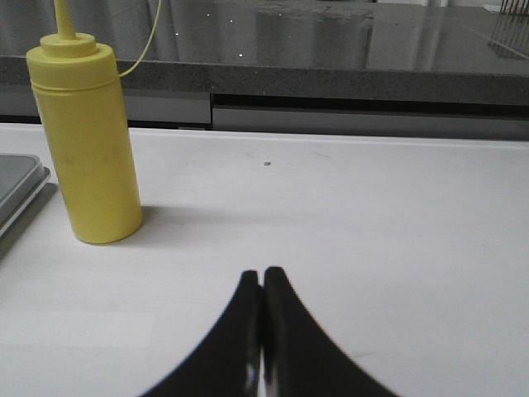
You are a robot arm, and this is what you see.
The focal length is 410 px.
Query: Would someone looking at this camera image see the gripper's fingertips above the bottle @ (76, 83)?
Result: no
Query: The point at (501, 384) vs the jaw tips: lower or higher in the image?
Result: lower
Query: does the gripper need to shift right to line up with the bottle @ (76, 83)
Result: no
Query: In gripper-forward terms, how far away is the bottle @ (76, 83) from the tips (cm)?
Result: 19.5
